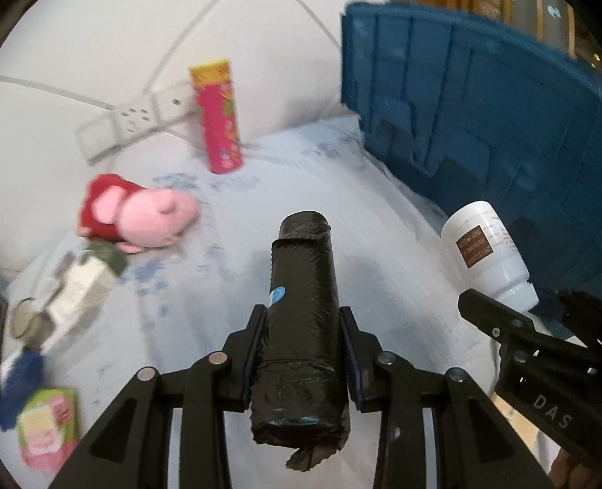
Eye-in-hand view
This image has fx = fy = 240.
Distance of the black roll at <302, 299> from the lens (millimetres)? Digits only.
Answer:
109
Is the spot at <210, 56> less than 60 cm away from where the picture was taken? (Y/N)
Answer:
Y
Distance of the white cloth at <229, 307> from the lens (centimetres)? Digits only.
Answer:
24.6
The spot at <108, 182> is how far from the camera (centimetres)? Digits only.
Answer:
26.3
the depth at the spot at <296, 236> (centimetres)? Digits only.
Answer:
15.0
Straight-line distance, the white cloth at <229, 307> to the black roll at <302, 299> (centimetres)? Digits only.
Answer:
16.2
